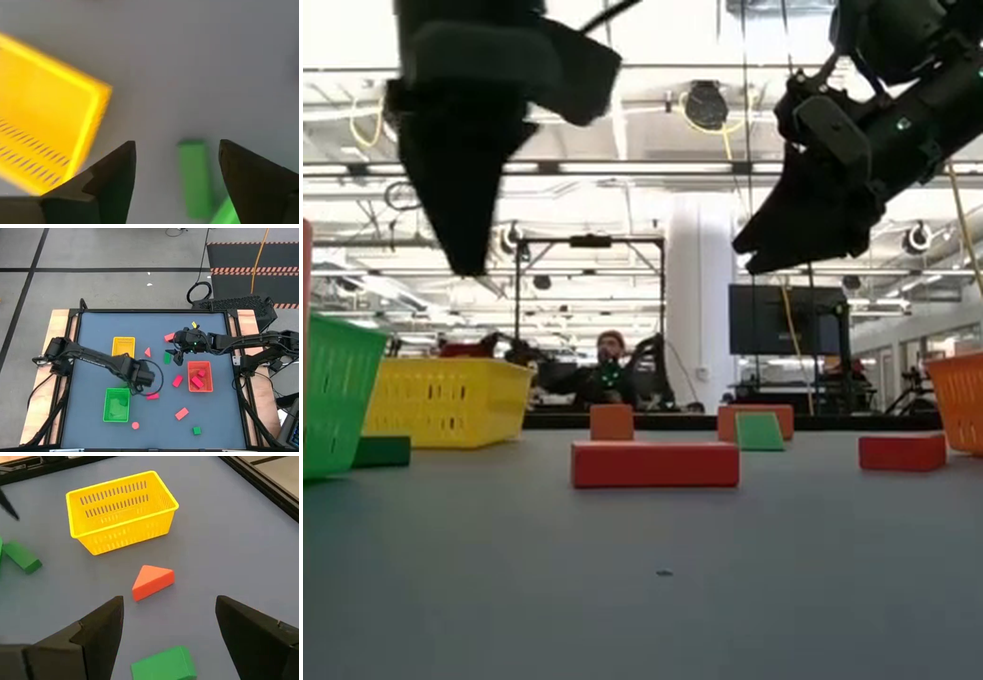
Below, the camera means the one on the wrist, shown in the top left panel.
the green rectangular block located at x=195, y=177 camera range:
0.198 m.
camera range to the surface at x=97, y=144:
0.229 m.
the surface at x=264, y=112 compared to the surface at x=75, y=80, nearer:
The surface at x=75, y=80.
depth at the surface at x=23, y=51:
0.165 m.
the surface at x=165, y=39 observed depth:
0.192 m.
the surface at x=266, y=51 observed depth:
0.175 m.
sensor-to-surface at x=163, y=31 distance:
0.191 m.
